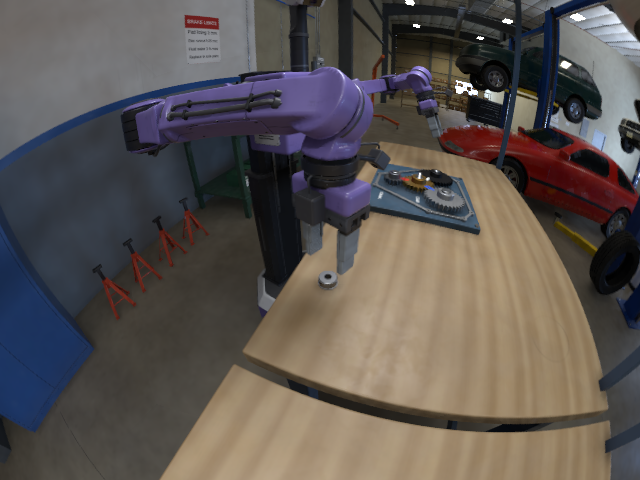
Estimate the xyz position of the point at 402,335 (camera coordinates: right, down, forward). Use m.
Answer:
(0.119, 0.138, 0.319)

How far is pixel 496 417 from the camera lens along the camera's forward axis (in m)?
0.196

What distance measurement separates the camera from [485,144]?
2.237m

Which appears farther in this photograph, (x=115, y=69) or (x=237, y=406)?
(x=115, y=69)

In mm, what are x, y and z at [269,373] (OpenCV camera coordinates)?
(-250, 661, 1060)

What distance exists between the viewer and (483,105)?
8239 millimetres

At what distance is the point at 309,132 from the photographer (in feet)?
0.734

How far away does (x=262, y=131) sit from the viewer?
26.6 cm

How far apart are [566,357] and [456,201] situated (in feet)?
1.510

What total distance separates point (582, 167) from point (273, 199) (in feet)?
12.281

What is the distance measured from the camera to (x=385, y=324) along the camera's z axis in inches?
13.23

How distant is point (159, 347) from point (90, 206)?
1.196 m

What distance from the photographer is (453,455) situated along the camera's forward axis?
6.73 inches

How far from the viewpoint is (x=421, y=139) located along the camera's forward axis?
4.849m

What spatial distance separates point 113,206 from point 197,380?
59.37 inches

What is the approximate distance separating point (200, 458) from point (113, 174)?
207.1cm

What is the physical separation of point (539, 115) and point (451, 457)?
5.785 m

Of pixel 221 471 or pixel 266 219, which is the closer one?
pixel 221 471

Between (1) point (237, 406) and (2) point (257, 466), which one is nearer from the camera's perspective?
(2) point (257, 466)

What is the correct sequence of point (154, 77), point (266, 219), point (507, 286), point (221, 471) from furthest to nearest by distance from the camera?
point (154, 77) → point (266, 219) → point (507, 286) → point (221, 471)

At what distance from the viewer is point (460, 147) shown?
241.6 centimetres

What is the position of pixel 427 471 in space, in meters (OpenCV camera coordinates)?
(0.120, 0.258, 0.162)

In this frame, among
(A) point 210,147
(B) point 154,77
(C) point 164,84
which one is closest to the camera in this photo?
(B) point 154,77
